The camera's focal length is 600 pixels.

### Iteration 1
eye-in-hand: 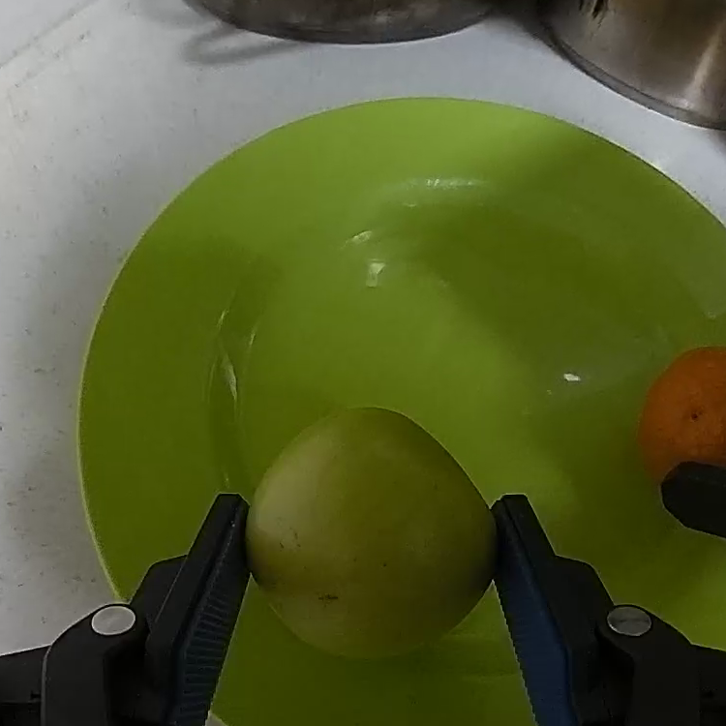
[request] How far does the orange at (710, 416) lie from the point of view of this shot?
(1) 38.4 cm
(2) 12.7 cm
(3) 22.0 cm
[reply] (2) 12.7 cm

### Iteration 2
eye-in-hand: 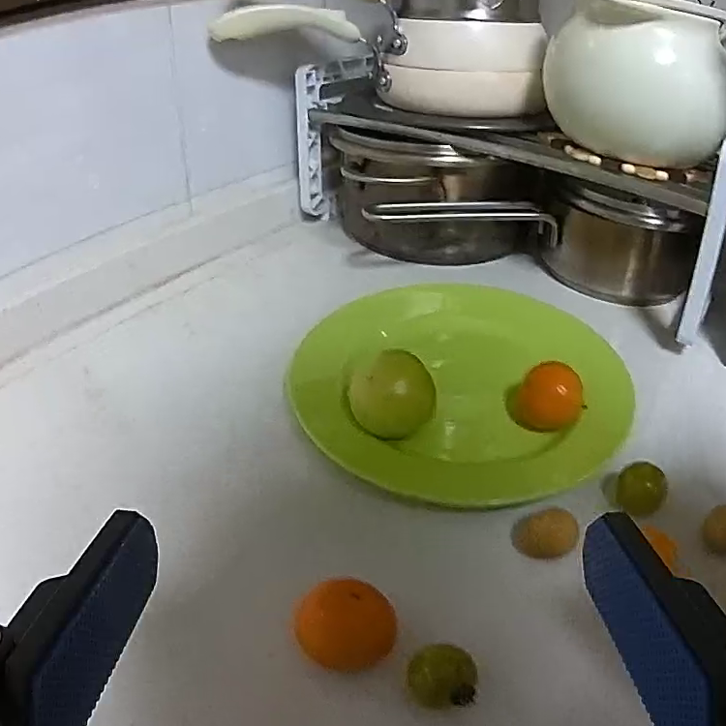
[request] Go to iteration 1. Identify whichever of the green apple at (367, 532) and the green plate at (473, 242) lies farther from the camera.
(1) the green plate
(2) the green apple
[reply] (1) the green plate
